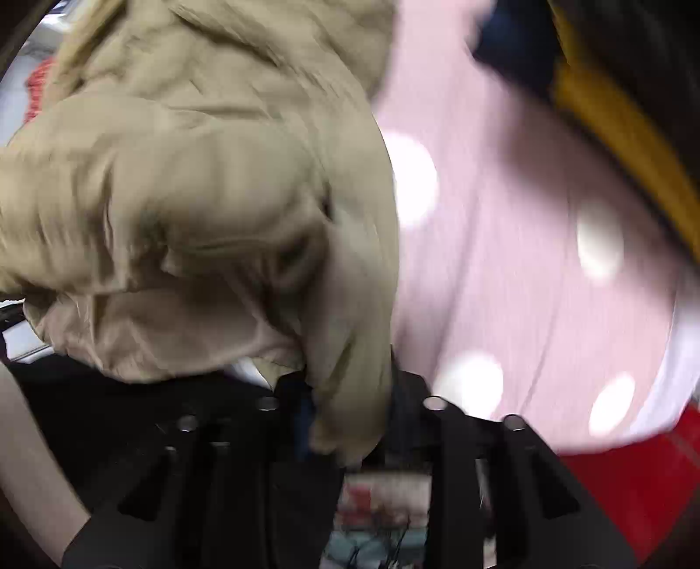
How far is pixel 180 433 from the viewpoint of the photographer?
0.185 ft

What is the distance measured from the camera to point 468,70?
0.579 ft

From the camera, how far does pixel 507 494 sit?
0.154 feet

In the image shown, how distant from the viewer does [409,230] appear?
196 millimetres

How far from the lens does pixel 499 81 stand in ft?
0.55

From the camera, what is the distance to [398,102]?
185 millimetres

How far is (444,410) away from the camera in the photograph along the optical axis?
0.256 feet

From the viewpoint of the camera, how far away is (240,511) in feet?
0.13
